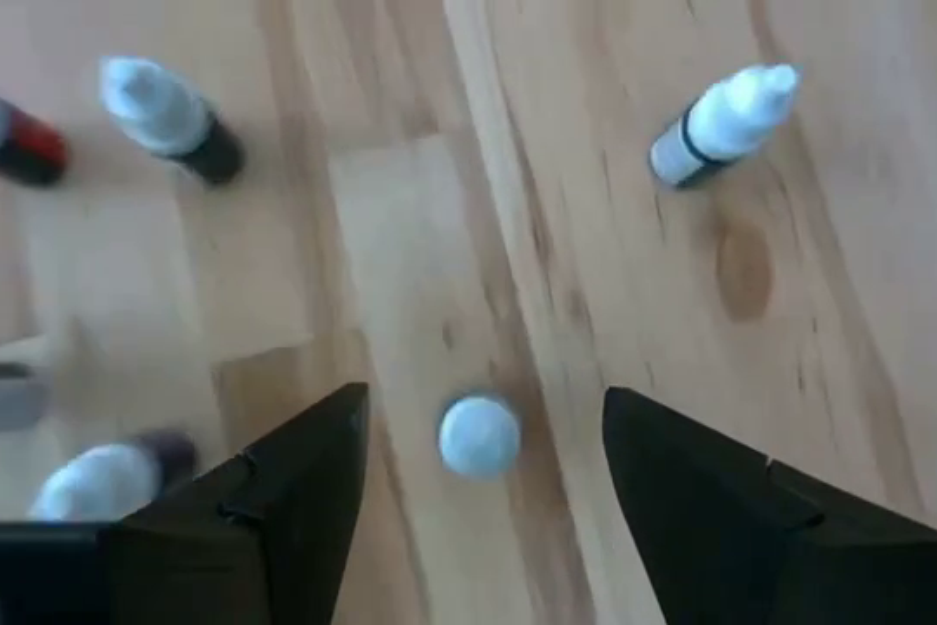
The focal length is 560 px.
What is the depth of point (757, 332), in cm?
16.1
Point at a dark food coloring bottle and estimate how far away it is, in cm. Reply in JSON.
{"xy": [162, 113], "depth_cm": 12.1}
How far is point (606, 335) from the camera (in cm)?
15.9
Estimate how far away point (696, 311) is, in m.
0.161
